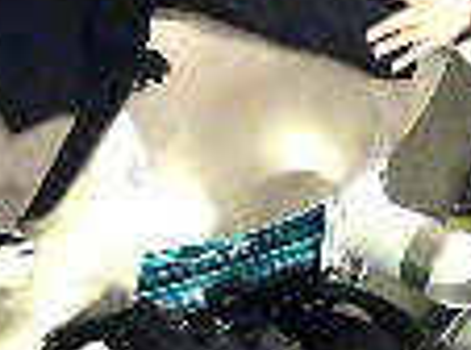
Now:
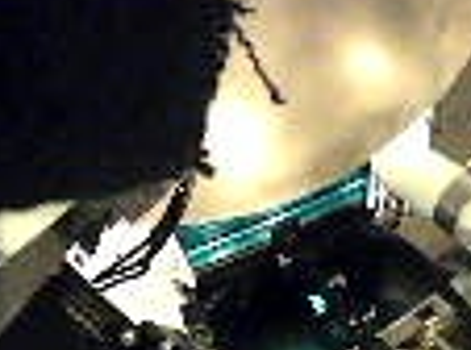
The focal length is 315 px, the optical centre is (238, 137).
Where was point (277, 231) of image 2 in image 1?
[211, 291]
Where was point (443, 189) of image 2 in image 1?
[410, 240]
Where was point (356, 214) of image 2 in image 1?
[307, 277]
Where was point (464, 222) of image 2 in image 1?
[436, 277]
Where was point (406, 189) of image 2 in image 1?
[365, 245]
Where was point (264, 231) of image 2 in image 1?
[200, 288]
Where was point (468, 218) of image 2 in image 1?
[441, 272]
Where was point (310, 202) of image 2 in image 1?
[257, 255]
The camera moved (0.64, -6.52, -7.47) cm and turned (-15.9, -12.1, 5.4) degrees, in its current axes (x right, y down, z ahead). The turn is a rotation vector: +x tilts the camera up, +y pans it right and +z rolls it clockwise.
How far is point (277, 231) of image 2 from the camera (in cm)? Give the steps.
Match in image 1: (211, 291)
Lens distortion: too large to triangulate
Estimated depth ≈ 47.2 cm
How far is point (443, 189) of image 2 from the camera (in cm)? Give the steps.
Match in image 1: (410, 240)
Lens distortion: too large to triangulate
Estimated depth ≈ 39.7 cm
